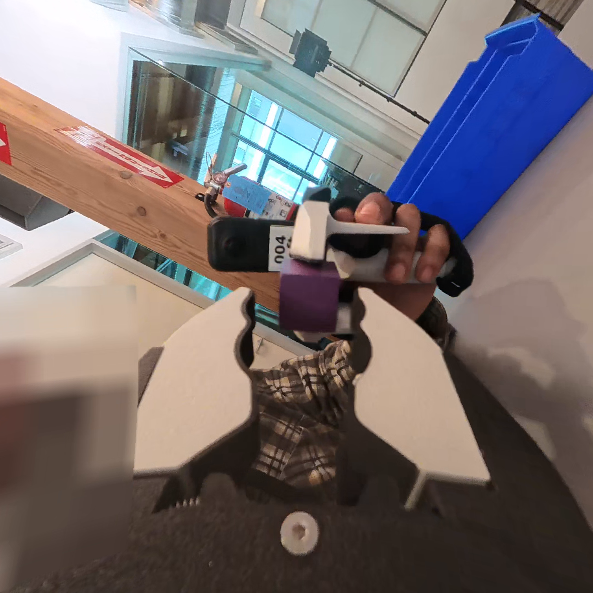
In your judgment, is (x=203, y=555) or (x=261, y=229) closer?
(x=203, y=555)

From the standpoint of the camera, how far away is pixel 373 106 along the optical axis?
436.4 centimetres

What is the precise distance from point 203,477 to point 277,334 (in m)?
2.553

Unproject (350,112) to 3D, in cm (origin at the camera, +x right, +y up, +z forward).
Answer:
(72.9, 243.5, 440.0)

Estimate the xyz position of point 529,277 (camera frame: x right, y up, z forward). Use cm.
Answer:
(22.2, 1.6, 29.8)

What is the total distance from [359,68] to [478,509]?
5.310 meters

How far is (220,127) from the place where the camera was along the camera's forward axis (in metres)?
4.139

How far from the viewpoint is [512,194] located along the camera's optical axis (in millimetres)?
401

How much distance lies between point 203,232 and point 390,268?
714 millimetres

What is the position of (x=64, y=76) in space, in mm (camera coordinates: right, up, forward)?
(-1441, 1351, 2088)

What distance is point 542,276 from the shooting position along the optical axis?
28.4 cm

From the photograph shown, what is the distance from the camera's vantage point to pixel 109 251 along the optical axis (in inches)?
93.49

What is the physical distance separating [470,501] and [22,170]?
3.831ft

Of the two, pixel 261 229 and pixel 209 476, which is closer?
pixel 209 476

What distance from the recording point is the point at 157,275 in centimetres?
251.0

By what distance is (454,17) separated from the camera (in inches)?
150.37

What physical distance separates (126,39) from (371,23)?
342.8cm

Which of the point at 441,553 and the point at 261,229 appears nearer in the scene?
the point at 441,553

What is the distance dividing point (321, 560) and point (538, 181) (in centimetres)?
45.2

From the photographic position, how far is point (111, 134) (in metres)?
2.204

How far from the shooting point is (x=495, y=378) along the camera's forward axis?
27.3cm
